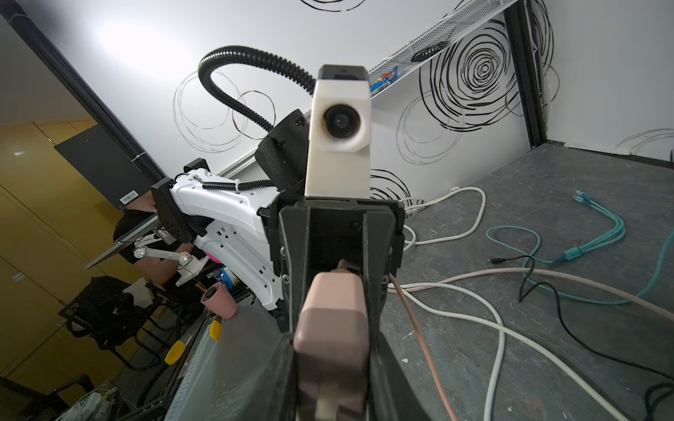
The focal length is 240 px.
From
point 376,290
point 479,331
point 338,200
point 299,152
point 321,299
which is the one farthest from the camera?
point 479,331

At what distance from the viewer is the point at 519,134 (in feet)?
2.33

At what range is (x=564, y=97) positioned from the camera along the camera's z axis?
0.61 m

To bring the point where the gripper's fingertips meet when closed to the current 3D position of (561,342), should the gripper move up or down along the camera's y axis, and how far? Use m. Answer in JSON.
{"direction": "down", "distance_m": 0.121}

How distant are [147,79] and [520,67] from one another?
0.99 m

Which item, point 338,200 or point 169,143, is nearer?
point 338,200

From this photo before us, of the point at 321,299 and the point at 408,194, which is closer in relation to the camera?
the point at 321,299

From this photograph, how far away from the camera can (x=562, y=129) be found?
2.110 ft

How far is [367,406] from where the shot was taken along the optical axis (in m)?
0.08

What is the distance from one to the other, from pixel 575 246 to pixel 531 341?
20.0 cm

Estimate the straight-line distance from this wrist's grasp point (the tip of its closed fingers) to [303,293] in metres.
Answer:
0.03

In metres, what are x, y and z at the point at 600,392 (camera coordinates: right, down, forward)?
(0.314, 0.199, 0.273)

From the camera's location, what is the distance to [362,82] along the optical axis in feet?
0.43

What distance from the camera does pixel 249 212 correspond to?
0.31 m

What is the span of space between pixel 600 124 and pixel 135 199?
1.25 m

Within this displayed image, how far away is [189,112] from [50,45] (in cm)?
33.3

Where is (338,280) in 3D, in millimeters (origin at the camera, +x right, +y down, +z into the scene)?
(4, 29, 103)

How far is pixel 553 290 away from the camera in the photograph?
372 millimetres

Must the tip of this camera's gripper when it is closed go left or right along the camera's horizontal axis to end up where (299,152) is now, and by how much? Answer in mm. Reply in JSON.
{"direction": "left", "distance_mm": 28}

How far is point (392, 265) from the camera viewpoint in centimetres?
18.8

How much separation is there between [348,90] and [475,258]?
1.616 feet

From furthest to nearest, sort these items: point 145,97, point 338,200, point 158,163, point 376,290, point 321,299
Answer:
point 158,163, point 145,97, point 338,200, point 376,290, point 321,299

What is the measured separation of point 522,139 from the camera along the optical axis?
2.348 feet

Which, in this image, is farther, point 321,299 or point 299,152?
point 299,152

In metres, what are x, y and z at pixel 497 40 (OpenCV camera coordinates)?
(0.441, -0.413, 0.619)

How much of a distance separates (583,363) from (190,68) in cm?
91.8

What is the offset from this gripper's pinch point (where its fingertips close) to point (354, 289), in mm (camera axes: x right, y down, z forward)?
(11, -19, 4)
